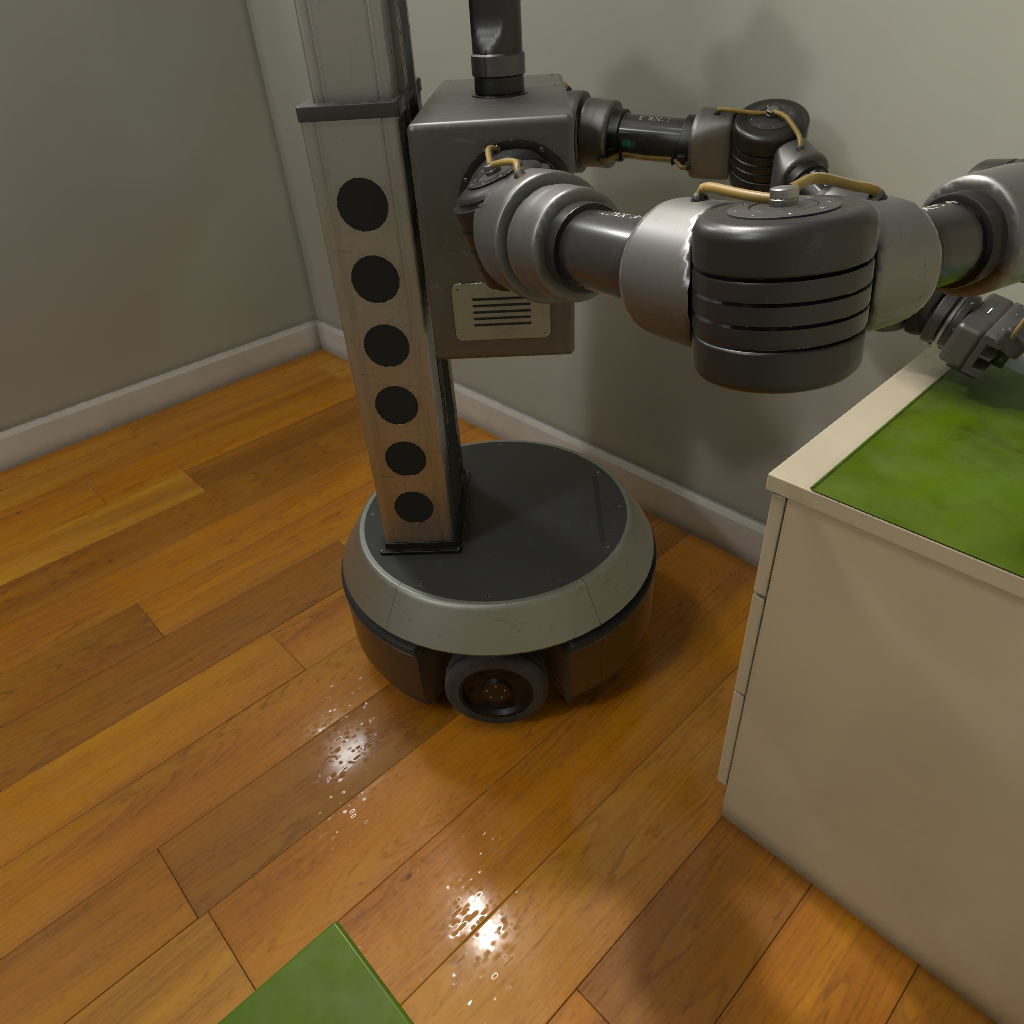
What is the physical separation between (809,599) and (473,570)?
0.54m

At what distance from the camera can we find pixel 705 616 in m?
1.40

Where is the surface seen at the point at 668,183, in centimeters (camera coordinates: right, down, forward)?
(27.1, -57.0, 126.8)

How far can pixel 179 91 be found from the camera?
6.274ft

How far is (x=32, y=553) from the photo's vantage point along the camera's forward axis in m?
1.68

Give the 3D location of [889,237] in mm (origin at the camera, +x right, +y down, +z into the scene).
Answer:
(213, -155, 413)

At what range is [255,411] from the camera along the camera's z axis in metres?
2.17

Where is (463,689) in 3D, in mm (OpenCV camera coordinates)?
(-78, 287, 1182)

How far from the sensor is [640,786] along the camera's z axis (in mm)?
1122

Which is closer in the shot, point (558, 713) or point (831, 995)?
point (831, 995)

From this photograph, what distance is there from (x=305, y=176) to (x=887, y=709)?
204.4 cm

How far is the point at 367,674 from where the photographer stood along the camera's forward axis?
1332mm

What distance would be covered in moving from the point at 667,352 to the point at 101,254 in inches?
60.16

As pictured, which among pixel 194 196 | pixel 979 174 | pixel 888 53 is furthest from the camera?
pixel 194 196

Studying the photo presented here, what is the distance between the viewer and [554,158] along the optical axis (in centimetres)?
77.7

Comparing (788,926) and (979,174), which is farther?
(788,926)

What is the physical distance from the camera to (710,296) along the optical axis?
41.3cm

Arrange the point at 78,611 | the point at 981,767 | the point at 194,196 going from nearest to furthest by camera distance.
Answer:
the point at 981,767 → the point at 78,611 → the point at 194,196

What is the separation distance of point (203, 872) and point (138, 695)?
40.2cm

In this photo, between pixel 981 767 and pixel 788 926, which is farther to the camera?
pixel 788 926

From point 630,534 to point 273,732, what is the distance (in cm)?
69.0

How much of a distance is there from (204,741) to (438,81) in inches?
54.78

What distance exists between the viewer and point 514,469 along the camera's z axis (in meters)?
1.38
